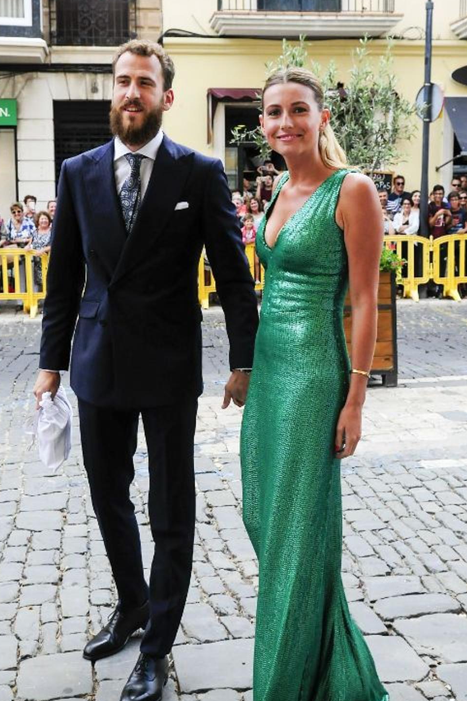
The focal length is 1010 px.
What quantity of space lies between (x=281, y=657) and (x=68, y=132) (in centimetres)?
1974

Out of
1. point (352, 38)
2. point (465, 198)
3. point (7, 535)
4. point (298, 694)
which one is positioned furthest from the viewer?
point (352, 38)

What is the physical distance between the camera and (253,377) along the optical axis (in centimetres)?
313

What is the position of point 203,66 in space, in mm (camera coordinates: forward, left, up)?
(21336, 635, 5940)

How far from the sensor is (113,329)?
3.37 metres

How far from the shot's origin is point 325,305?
296 centimetres

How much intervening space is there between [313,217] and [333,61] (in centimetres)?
1809

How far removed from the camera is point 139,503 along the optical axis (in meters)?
5.65

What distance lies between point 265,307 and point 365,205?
443 mm

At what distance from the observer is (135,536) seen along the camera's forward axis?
3.69 metres

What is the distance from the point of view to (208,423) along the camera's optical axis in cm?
770

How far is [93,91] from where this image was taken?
68.9 ft

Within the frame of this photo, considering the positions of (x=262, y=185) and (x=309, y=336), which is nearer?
(x=309, y=336)

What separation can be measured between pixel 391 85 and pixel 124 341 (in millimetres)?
17188

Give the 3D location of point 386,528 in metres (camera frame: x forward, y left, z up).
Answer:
(5.18, -0.79, -0.91)

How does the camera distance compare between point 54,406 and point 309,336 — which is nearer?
point 309,336

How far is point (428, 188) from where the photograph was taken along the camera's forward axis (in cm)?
1916

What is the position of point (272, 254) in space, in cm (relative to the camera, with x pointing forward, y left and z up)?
(305, -12, 29)

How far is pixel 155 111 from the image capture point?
3335 millimetres

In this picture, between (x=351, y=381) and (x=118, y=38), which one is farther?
(x=118, y=38)

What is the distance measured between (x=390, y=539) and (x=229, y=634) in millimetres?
1376

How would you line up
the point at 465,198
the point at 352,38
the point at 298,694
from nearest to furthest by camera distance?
1. the point at 298,694
2. the point at 465,198
3. the point at 352,38

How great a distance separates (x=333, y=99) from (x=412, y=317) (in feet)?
17.6
